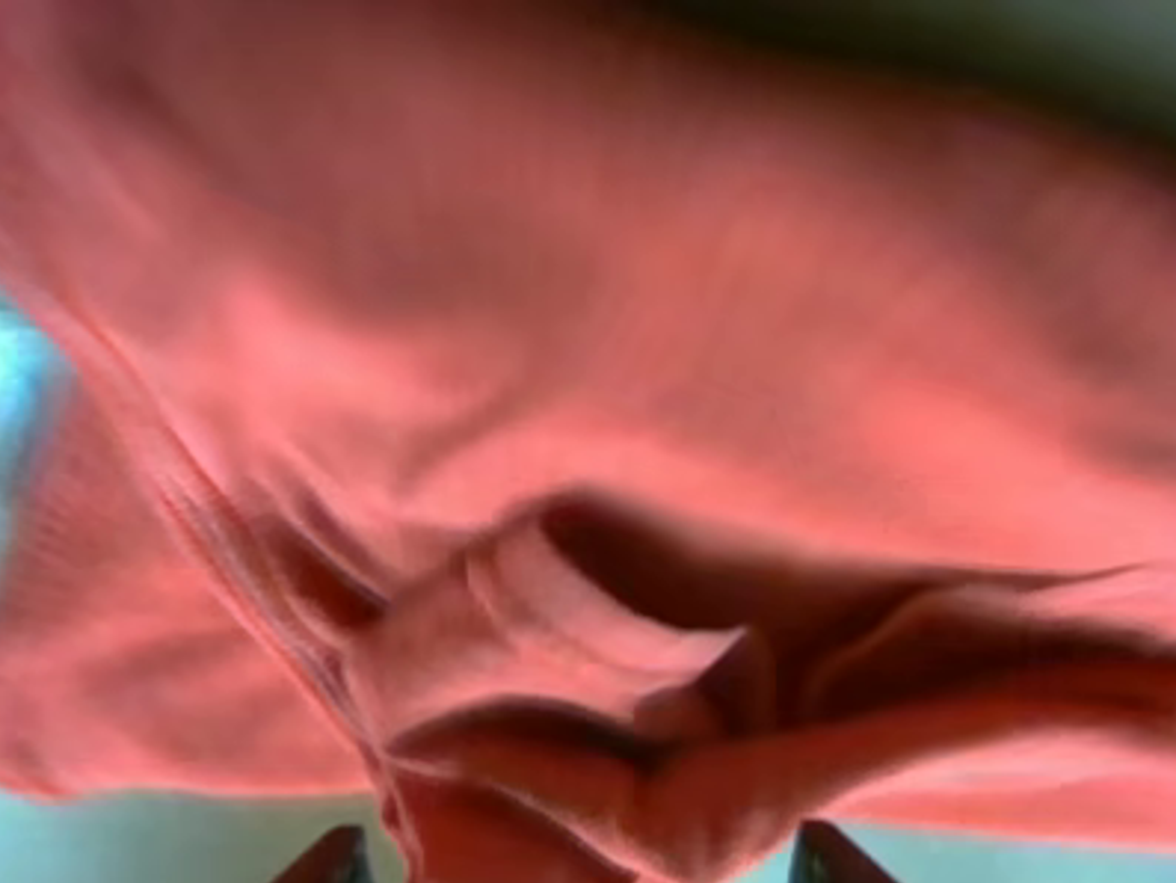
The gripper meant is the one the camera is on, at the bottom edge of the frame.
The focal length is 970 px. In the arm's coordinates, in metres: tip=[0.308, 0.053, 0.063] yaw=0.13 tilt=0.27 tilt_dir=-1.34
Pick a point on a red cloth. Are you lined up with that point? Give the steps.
Red cloth: pixel (736, 448)
Where the gripper would land: (574, 518)
Gap right in the picture: about 0.022 m
Gap up in the picture: about 0.011 m
Picture right, in the arm's axes = (cos(yaw), sin(yaw)) = (cos(0.13), sin(0.13)) = (0.992, 0.130)
Picture up, in the arm's axes = (-sin(yaw), cos(yaw)) = (-0.130, 0.992)
Move = gap right * picture right + gap up * picture up = 0.022 * (0.992, 0.130) + 0.011 * (-0.130, 0.992) = (0.020, 0.014) m
Target = tip + move = (0.308, 0.053) + (0.020, 0.014) = (0.328, 0.067) m
Length of the move = sqrt(0.020^2 + 0.014^2) = 0.024 m
Lined up (within 0.02 m)? 0.024 >= 0.02, so no
